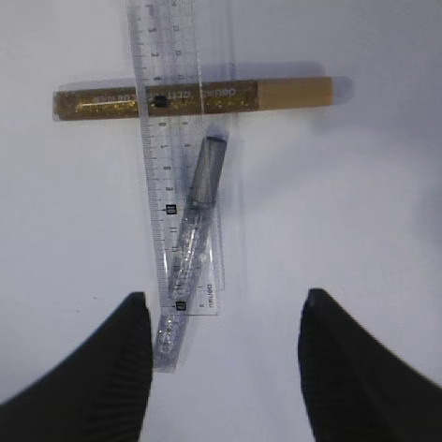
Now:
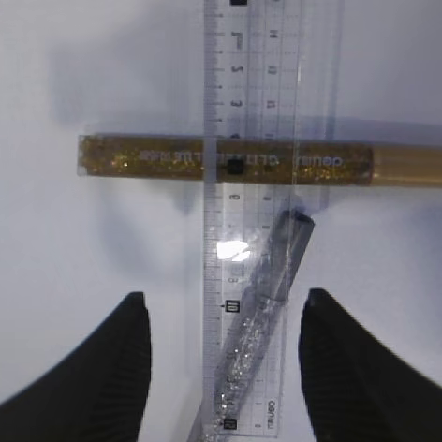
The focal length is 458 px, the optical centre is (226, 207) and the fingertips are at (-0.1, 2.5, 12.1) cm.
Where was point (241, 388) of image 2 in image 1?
[185, 276]
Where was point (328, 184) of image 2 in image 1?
[228, 111]
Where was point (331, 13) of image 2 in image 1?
out of view
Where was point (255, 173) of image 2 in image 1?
[175, 105]
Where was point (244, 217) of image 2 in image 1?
[171, 139]
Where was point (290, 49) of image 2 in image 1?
[187, 12]
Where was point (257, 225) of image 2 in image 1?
[181, 144]
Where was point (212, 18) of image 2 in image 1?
out of view
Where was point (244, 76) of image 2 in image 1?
[158, 34]
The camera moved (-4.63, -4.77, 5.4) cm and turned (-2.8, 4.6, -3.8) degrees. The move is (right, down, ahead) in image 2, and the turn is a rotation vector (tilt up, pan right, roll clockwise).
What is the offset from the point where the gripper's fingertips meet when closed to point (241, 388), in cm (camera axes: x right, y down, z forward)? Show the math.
In image 1: (185, 276)
Lens distortion: small
Without the rotation = (185, 276) rotated by (2.8, -4.6, 3.8) degrees = (144, 250)
Shift in y = 250 − 388 = -138 px
Pixels from centre = 250 − 207 = 43 px
Depth = (focal length × move down − pixels from centre × move ahead) ÷ shift = (458 × (-4.77) − 43 × 5.4) ÷ (-138) = (-2184.66 − 232.2) ÷ (-138) = -2416.86 ÷ (-138) = 17.5 cm
Right of the camera = (x − centre x) × depth ÷ focal length = (241 − 226) × 17.5 ÷ 458 = 0.6 cm
Down from the camera = (y − centre y) × depth ÷ focal length = (388 − 207) × 17.5 ÷ 458 = 6.9 cm
From the fingertips = (right, down, depth) − fingertips = (0.6, 6.9, 17.5) − (-0.1, 2.5, 12.1) = (0.7, 4.4, 5.4) cm
Between the fingers? no
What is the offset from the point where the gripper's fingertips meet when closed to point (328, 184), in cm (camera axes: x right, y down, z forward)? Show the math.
In image 1: (228, 111)
Lens distortion: small
Without the rotation = (228, 111) rotated by (2.8, -4.6, 3.8) degrees = (198, 86)
Shift in x = 198 − 328 = -130 px
Pixels from centre = 198 − 226 = -28 px
Depth = (focal length × move right − pixels from centre × move ahead) ÷ shift = (458 × (-4.63) − (-28) × 5.4) ÷ (-130) = (-2120.54 − (-151.2)) ÷ (-130) = -1969.34 ÷ (-130) = 15.1 cm
Right of the camera = (x − centre x) × depth ÷ focal length = (328 − 226) × 15.1 ÷ 458 = 3.4 cm
Down from the camera = (y − centre y) × depth ÷ focal length = (184 − 207) × 15.1 ÷ 458 = -0.8 cm
From the fingertips = (right, down, depth) − fingertips = (3.4, -0.8, 15.1) − (-0.1, 2.5, 12.1) = (3.5, -3.3, 3.0) cm
Between the fingers? no
